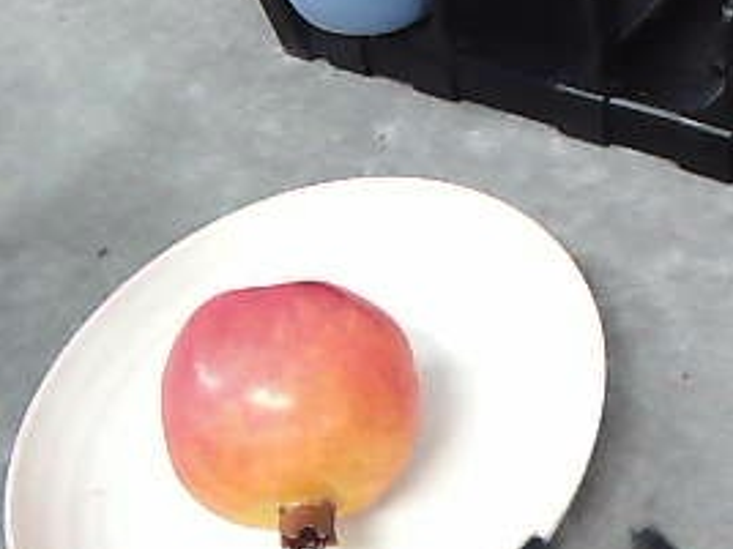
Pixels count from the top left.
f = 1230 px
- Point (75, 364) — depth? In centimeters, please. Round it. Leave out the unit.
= 47
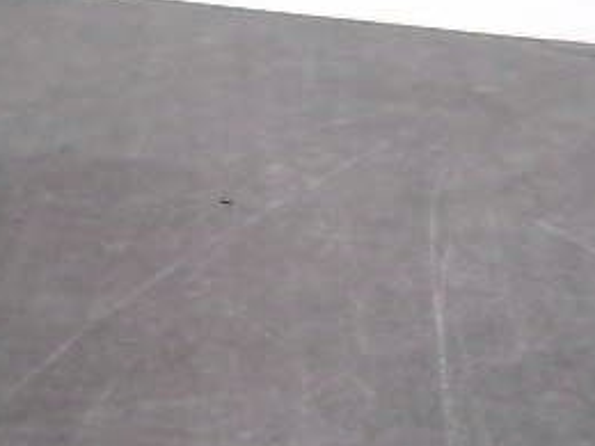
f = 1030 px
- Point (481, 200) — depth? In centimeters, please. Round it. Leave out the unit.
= 51
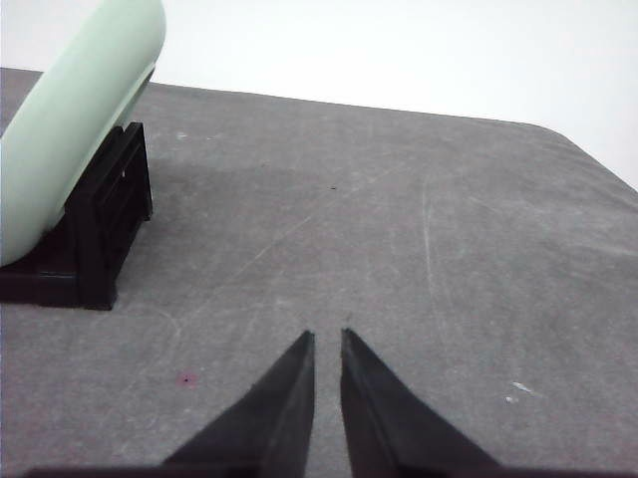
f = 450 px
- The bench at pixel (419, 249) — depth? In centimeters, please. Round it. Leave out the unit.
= 38
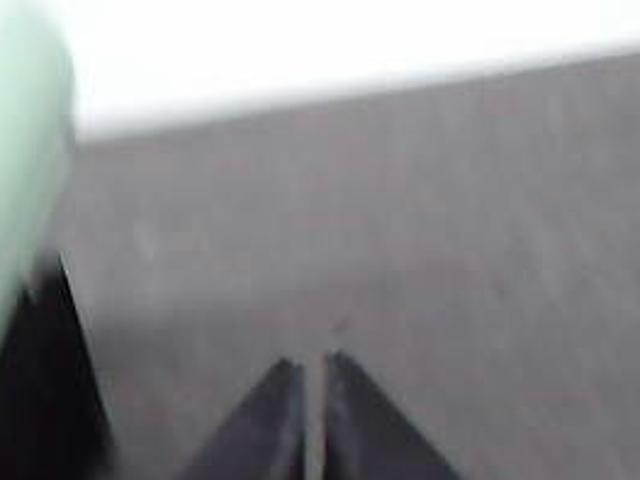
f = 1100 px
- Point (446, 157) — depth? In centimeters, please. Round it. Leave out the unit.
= 63
